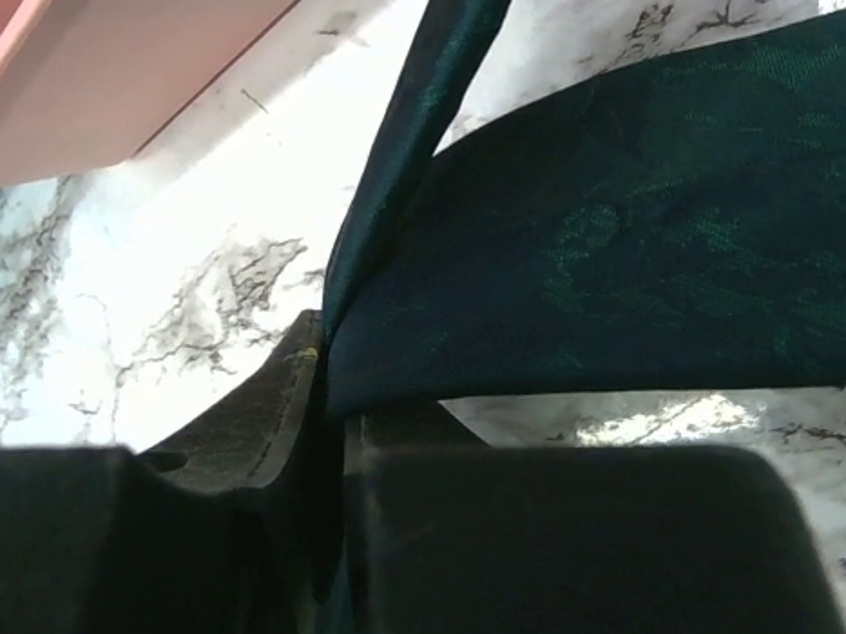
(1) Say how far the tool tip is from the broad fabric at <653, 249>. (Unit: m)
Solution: 0.064 meters.
